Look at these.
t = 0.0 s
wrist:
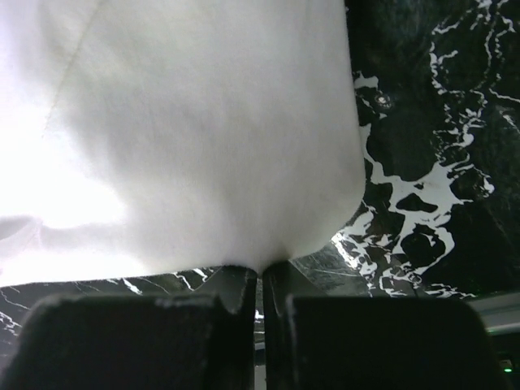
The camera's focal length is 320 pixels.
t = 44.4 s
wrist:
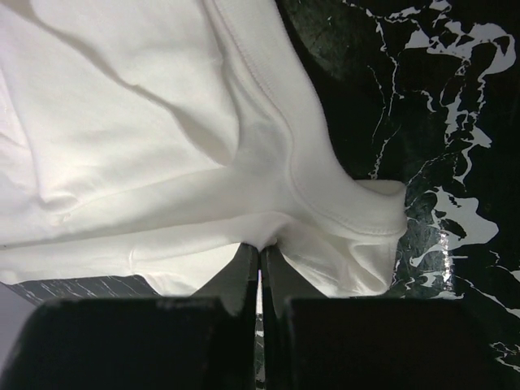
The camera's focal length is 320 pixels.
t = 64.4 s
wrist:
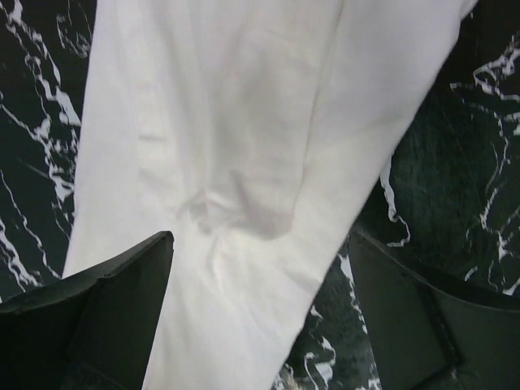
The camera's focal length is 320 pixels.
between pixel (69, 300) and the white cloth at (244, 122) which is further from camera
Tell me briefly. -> The white cloth at (244, 122), by depth.
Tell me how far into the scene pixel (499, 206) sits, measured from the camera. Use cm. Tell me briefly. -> 20.6 centimeters.
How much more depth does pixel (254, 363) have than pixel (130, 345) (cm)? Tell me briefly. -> Around 18.8 centimeters, I think.
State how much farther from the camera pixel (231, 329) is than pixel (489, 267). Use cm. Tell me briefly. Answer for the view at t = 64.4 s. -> 6.0 centimeters, approximately.
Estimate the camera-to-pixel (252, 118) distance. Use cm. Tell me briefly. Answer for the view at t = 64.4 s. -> About 22.0 centimeters from the camera.
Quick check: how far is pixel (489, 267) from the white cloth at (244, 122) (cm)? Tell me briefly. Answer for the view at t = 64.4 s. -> They're about 20.0 centimeters apart.
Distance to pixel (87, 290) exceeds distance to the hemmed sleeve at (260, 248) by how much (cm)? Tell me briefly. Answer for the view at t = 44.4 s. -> 33.8 centimeters, approximately.
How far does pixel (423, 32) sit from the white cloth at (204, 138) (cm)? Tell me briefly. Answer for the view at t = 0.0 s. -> Just about 7.6 centimeters.
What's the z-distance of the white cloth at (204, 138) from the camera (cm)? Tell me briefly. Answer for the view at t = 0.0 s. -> Estimated at 11.2 centimeters.
